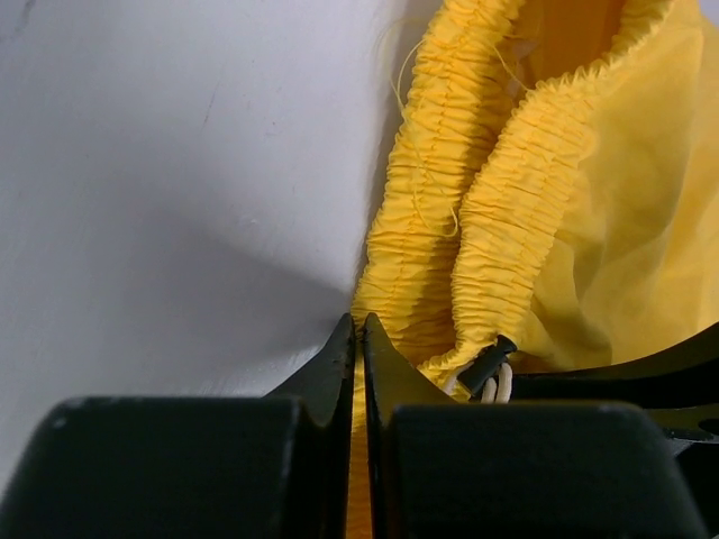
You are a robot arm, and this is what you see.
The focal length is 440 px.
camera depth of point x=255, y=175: 115 mm
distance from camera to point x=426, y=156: 138 mm
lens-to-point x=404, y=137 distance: 134 mm
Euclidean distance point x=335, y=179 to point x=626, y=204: 133 mm
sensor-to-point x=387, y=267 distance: 140 mm
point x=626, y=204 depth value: 186 mm
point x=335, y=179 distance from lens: 129 mm
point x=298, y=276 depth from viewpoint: 131 mm
